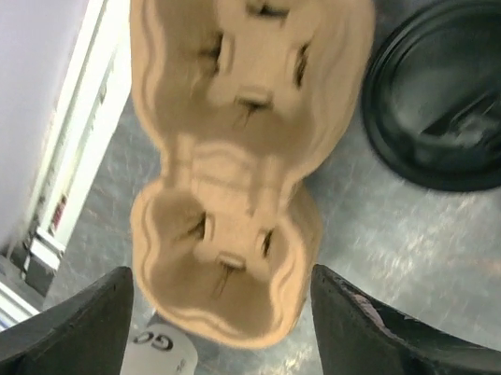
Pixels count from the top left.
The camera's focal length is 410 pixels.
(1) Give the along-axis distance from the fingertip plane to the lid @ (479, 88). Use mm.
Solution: 92 millimetres
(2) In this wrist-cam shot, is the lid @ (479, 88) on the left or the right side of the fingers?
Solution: right
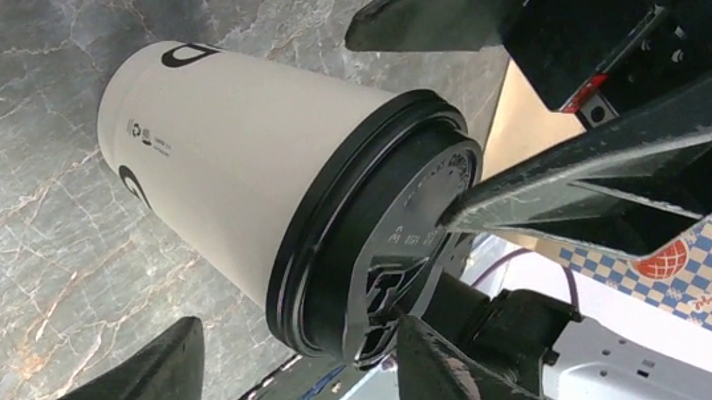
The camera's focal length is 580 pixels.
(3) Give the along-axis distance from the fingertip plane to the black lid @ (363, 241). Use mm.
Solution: 14 millimetres
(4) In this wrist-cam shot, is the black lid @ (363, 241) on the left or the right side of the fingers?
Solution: right
